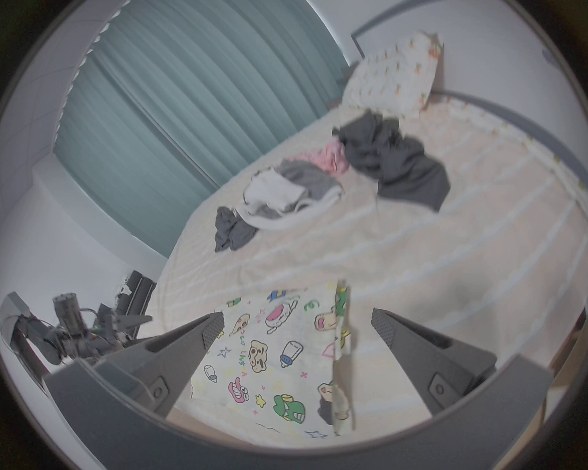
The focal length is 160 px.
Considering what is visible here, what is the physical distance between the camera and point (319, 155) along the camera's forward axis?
43.0 centimetres

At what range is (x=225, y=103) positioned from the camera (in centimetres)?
103.5

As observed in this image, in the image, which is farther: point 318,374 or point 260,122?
point 260,122

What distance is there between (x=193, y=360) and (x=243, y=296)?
0.320 m

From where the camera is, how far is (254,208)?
469 millimetres

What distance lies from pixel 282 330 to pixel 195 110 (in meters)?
1.688

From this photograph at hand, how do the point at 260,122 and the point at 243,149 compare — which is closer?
the point at 260,122

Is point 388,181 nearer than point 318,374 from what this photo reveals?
No

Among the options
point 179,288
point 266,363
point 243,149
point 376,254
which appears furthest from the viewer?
point 243,149

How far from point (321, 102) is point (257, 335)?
1.701 m

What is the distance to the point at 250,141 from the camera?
1.299 metres

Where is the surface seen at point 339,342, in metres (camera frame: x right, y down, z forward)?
(0.057, 0.132, 0.169)

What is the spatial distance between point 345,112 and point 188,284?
117.5 centimetres

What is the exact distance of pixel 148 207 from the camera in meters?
1.521

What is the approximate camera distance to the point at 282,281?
31.7 cm

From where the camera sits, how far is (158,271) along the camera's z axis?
1930 mm

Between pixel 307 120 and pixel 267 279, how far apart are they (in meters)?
1.451

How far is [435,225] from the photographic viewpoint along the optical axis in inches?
7.97

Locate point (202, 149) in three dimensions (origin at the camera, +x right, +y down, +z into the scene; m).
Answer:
(-0.869, -0.816, 1.264)

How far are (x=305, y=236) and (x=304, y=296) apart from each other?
157 mm

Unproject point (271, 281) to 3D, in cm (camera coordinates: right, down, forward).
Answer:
(-4.9, 10.1, 33.4)

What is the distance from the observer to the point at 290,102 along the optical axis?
1.114 meters

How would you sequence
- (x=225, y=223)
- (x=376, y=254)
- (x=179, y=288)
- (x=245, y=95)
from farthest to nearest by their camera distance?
(x=245, y=95) → (x=179, y=288) → (x=225, y=223) → (x=376, y=254)
